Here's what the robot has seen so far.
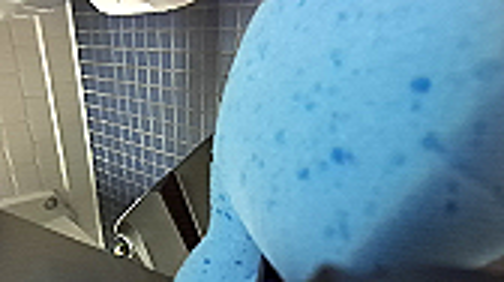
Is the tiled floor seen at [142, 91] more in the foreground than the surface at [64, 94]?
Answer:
Yes
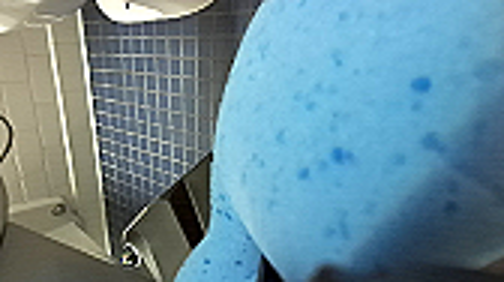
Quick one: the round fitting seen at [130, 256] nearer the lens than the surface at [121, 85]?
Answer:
Yes
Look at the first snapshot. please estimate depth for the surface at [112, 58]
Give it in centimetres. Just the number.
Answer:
86.4
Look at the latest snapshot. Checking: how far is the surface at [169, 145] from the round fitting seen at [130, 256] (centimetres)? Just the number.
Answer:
37.1
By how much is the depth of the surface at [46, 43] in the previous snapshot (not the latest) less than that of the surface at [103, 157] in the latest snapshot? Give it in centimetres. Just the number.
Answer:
17.1
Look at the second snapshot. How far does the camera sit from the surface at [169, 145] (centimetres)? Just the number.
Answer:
83.0
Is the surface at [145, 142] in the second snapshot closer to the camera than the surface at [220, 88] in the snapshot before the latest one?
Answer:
No
